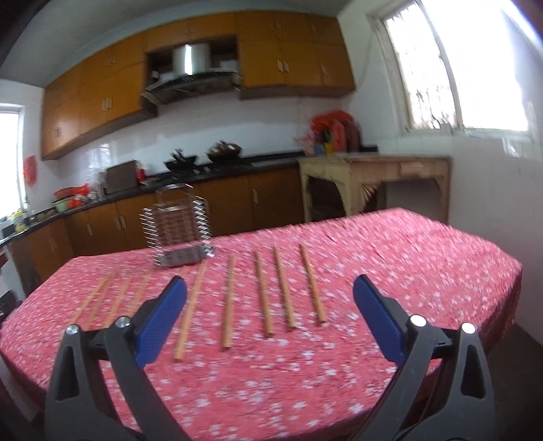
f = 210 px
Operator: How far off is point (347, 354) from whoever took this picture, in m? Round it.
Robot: Looks like 0.18 m.
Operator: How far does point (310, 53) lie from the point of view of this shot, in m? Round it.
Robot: Close to 1.45 m.
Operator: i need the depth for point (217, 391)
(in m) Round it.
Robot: The camera is 0.15 m from point (217, 391).
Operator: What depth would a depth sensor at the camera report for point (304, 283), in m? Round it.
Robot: Looks like 0.32 m.
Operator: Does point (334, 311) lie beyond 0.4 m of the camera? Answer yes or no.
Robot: no
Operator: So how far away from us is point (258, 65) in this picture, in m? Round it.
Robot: Roughly 1.42 m.
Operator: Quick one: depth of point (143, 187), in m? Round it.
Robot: Its depth is about 1.51 m.
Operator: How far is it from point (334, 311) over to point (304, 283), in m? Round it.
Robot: Close to 0.08 m.
